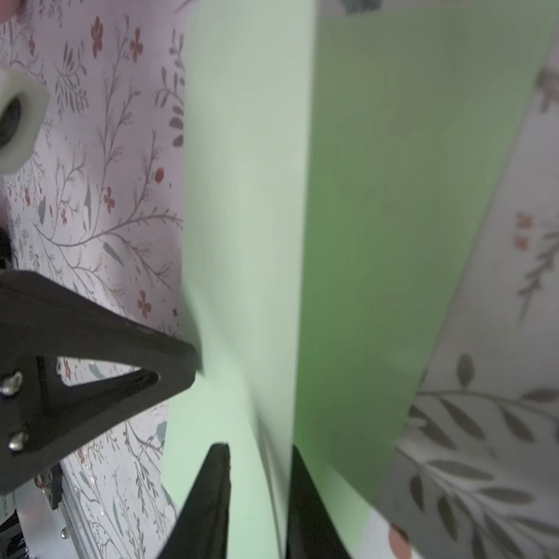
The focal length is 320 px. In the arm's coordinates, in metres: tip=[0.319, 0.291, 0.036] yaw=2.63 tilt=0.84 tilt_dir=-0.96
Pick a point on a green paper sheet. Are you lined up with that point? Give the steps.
Green paper sheet: pixel (344, 332)
Spot straight below the gripper: (288, 435)
Offset right in the image ≈ 0.019 m
Offset up in the image ≈ 0.037 m
Image right, in the arm's axes = (cos(yaw), sin(yaw)) = (cos(2.63), sin(2.63)) = (-0.872, 0.490)
Image up, in the arm's axes = (-sin(yaw), cos(yaw)) = (-0.490, -0.872)
Move = offset right · image right + offset up · image up = 0.019 · (-0.872, 0.490) + 0.037 · (-0.490, -0.872) = (-0.035, -0.023) m
Goal = tip + move = (0.319, 0.291) + (-0.035, -0.023) = (0.284, 0.268) m
Distance to move = √((-0.035)² + (-0.023)²) = 0.042 m
Lined up (within 0.02 m)? 0.042 ≥ 0.02, so no
